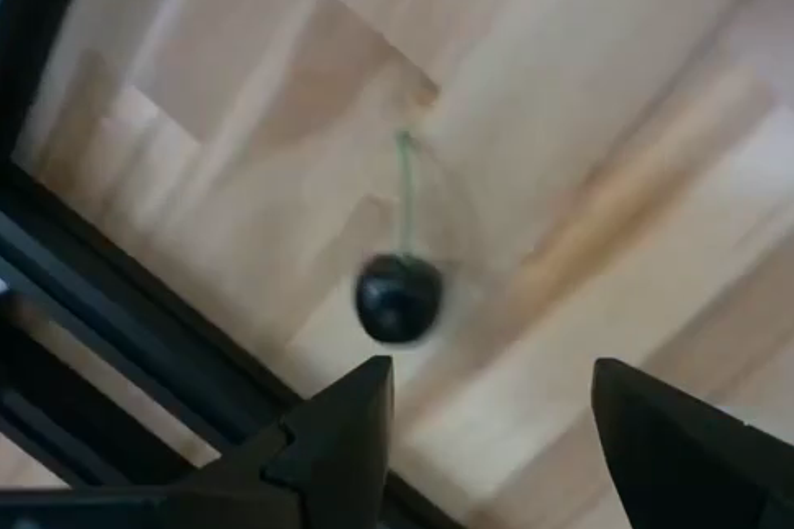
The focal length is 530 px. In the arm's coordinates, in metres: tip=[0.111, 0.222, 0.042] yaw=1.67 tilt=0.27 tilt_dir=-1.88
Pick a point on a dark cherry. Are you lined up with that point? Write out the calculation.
Dark cherry: pixel (397, 298)
Going straight down, the gripper lands at: (520, 320)
Gap right in the picture ≈ -0.032 m
Gap up in the picture ≈ 0.007 m
Picture right, in the arm's axes = (cos(yaw), sin(yaw)) = (cos(1.67), sin(1.67)) = (-0.099, 0.995)
Picture up, in the arm's axes = (-sin(yaw), cos(yaw)) = (-0.995, -0.099)
Move = gap right · picture right + gap up · picture up = -0.032 · (-0.099, 0.995) + 0.007 · (-0.995, -0.099) = (-0.004, -0.033) m
Target = tip + move = (0.111, 0.222) + (-0.004, -0.033) = (0.107, 0.189) m
Length of the move = √((-0.004)² + (-0.033)²) = 0.033 m
Lined up (within 0.02 m)? 0.033 ≥ 0.02, so no
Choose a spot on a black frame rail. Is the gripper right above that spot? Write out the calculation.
Black frame rail: pixel (133, 298)
Going straight down, the gripper lands at: (520, 320)
Gap right in the picture ≈ -0.111 m
Gap up in the picture ≈ 0.004 m
Picture right, in the arm's axes = (cos(yaw), sin(yaw)) = (cos(1.67), sin(1.67)) = (-0.099, 0.995)
Picture up, in the arm's axes = (-sin(yaw), cos(yaw)) = (-0.995, -0.099)
Move = gap right · picture right + gap up · picture up = -0.111 · (-0.099, 0.995) + 0.004 · (-0.995, -0.099) = (0.007, -0.111) m
Target = tip + move = (0.111, 0.222) + (0.007, -0.111) = (0.118, 0.111) m
Length of the move = √(0.007² + (-0.111)²) = 0.111 m
Lined up (within 0.02 m)? 0.111 ≥ 0.02, so no
